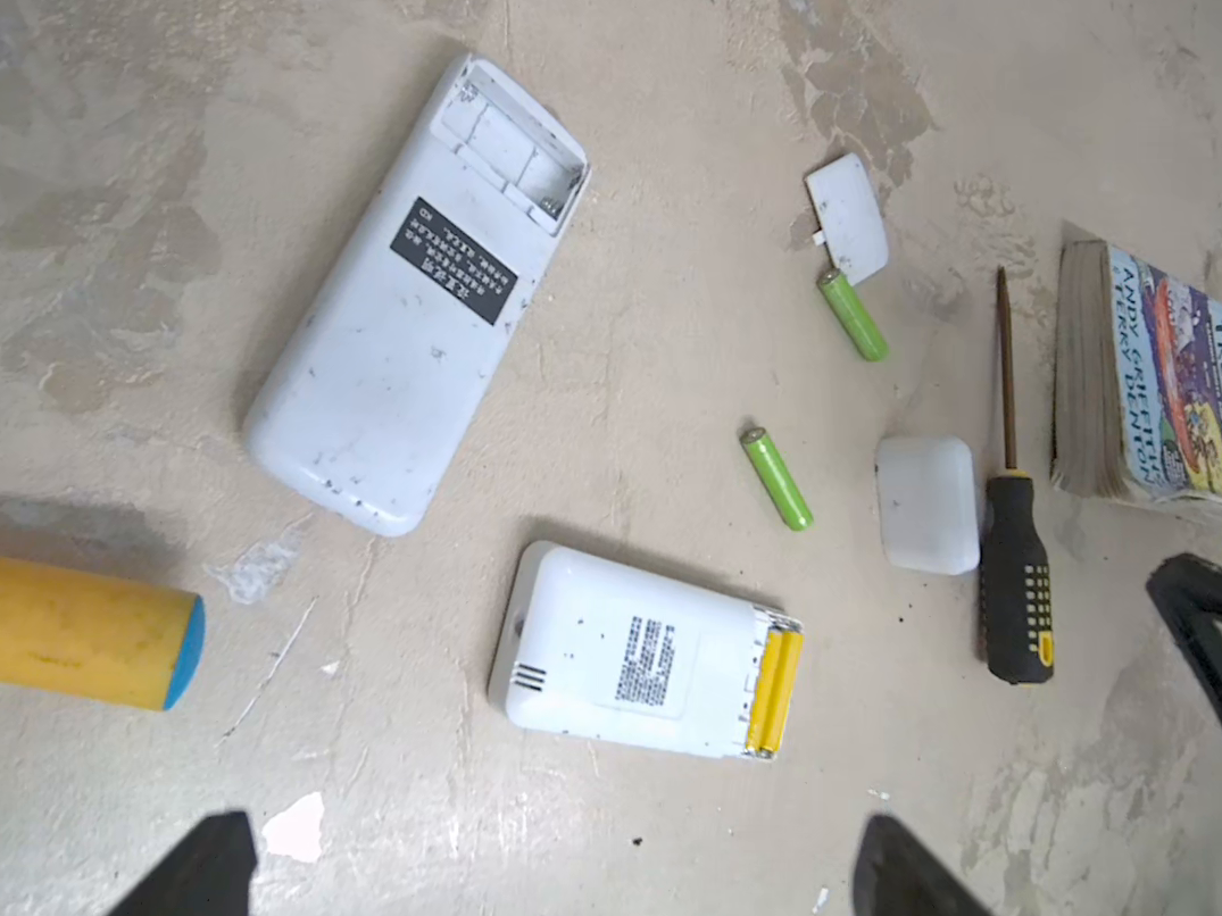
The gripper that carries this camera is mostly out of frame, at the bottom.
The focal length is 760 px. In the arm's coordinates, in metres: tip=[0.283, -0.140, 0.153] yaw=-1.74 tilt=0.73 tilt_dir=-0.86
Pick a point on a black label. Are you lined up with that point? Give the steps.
Black label: at (430, 242)
Spot straight below the gripper: (294, 650)
Gap right in the picture ≈ 0.030 m
Gap up in the picture ≈ 0.107 m
Picture right, in the arm's axes = (cos(yaw), sin(yaw)) = (cos(-1.74), sin(-1.74)) = (-0.168, -0.986)
Picture up, in the arm's axes = (-sin(yaw), cos(yaw)) = (0.986, -0.168)
Move = gap right · picture right + gap up · picture up = 0.030 · (-0.168, -0.986) + 0.107 · (0.986, -0.168) = (0.100, -0.048) m
Goal = tip + move = (0.283, -0.140) + (0.100, -0.048) = (0.383, -0.188) m
Distance to move = √(0.100² + (-0.048)²) = 0.111 m
Lined up (within 0.02 m)? 0.111 ≥ 0.02, so no
